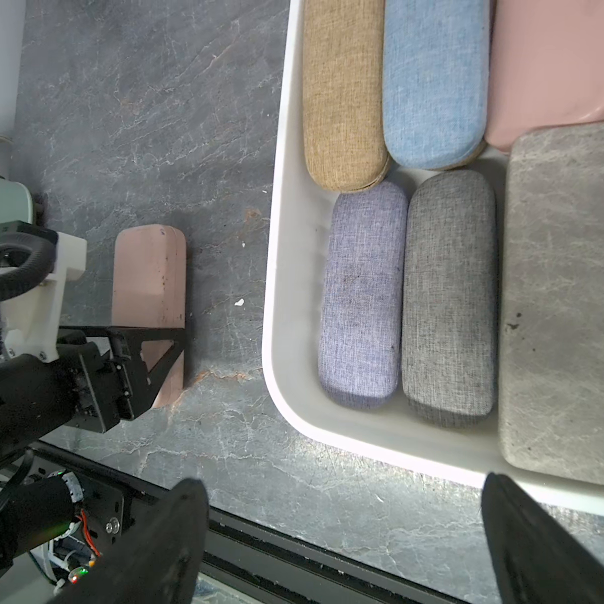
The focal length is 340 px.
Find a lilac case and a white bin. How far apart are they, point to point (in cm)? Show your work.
Lilac case: at (362, 298), depth ~ 23.9 cm
White bin: at (277, 313), depth ~ 23.6 cm
Gap across the image ~ 6.0 cm
Depth gap = 23.9 - 23.6 = 0.3 cm
Distance = sqrt(gap across the image**2 + depth gap**2) = sqrt(6.0**2 + 0.3**2) = 6.0 cm
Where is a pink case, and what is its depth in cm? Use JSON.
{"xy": [556, 68], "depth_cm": 17.4}
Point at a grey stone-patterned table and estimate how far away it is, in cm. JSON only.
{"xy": [184, 104], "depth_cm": 38.1}
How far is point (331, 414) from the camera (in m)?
0.235
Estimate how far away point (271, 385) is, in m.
0.228
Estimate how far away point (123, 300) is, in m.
0.331
